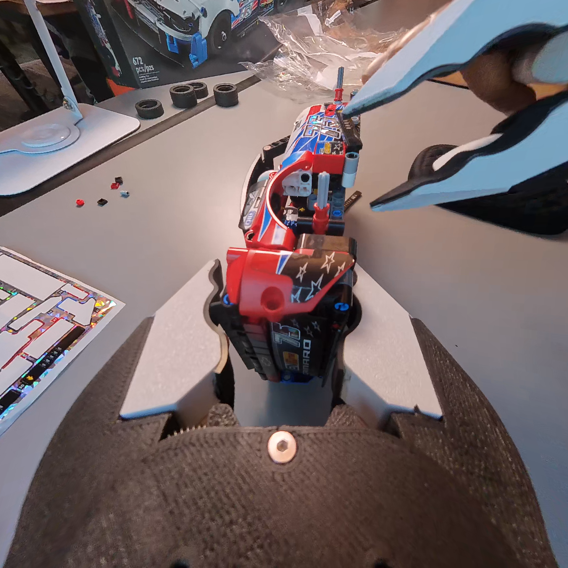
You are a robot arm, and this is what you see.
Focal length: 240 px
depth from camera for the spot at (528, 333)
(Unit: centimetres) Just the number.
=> 20.6
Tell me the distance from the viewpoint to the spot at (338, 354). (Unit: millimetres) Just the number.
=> 76
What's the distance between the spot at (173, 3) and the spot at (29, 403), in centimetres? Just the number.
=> 62.1
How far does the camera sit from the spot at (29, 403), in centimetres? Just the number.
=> 16.9
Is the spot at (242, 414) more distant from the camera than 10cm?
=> yes
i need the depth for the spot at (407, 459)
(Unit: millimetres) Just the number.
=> 48
